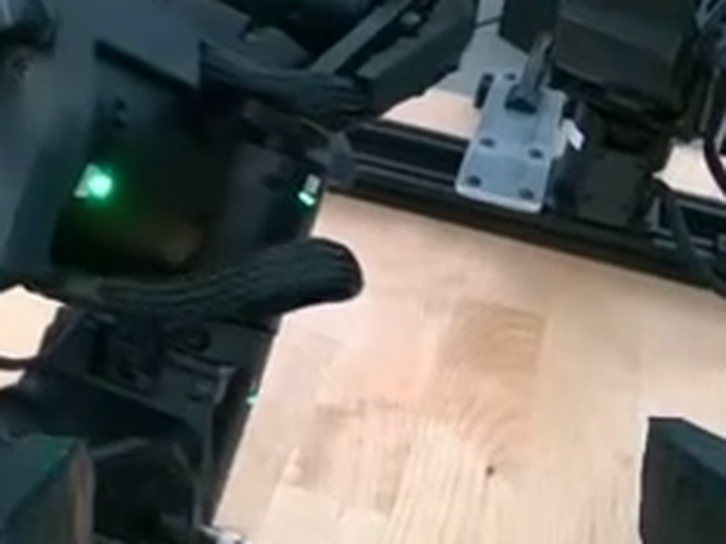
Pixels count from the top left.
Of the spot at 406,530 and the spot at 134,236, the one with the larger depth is the spot at 406,530.
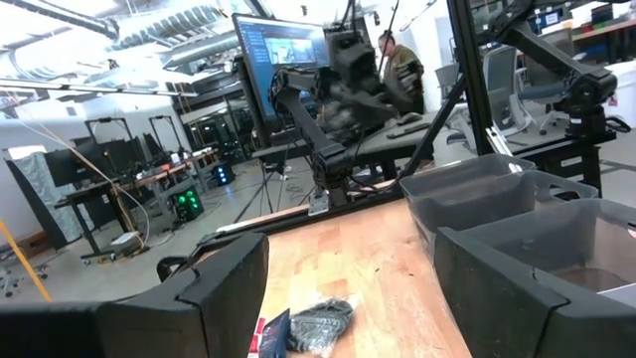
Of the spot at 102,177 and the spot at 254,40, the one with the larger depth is the spot at 102,177.
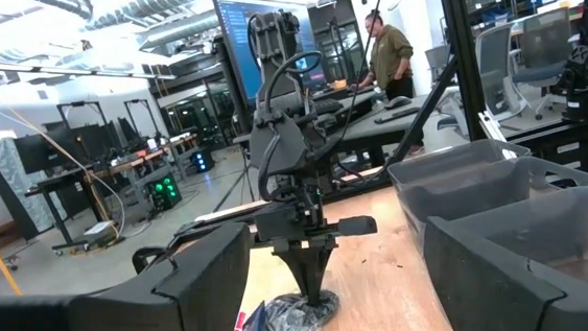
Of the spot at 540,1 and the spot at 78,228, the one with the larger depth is the spot at 78,228.
